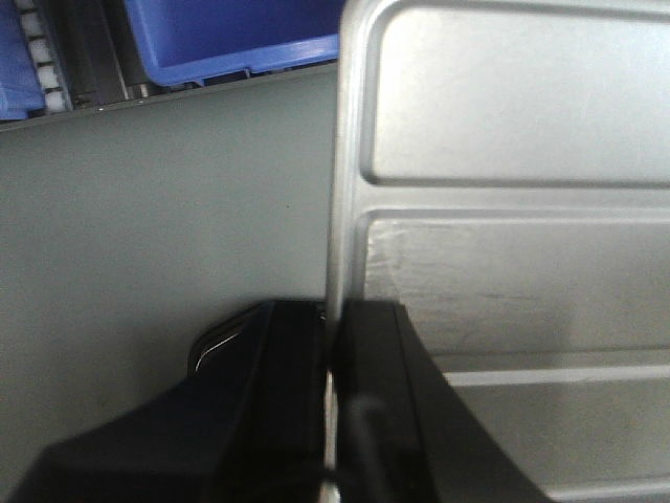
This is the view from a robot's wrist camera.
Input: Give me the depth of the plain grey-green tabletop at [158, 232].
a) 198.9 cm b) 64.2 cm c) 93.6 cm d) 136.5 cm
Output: c
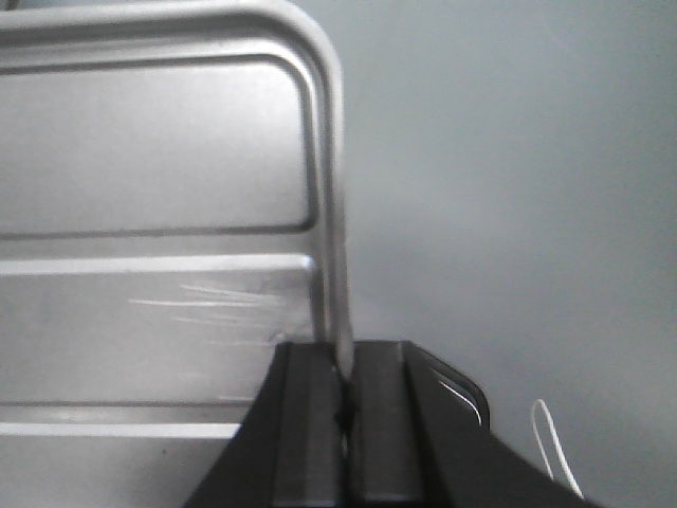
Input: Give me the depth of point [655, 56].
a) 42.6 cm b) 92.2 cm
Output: b
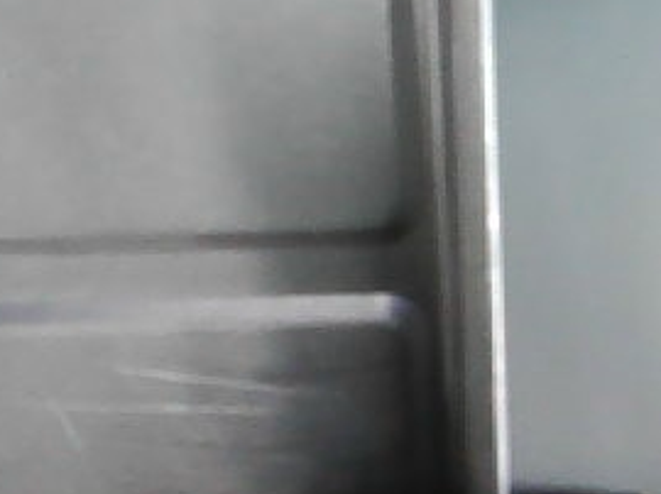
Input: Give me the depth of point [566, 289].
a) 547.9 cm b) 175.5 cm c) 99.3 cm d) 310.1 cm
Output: c
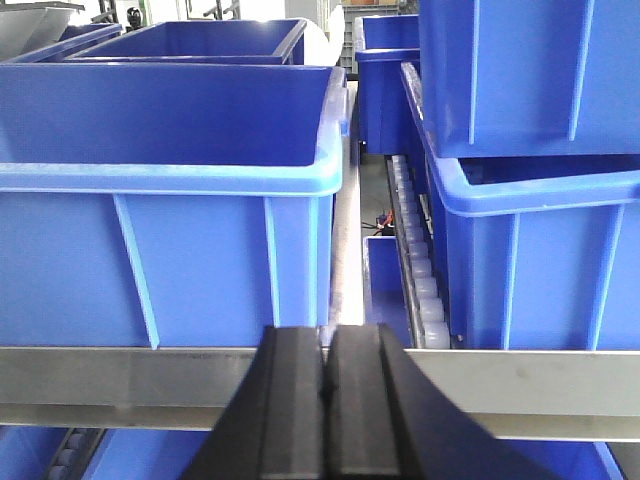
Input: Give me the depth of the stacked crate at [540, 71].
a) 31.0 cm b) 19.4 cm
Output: a
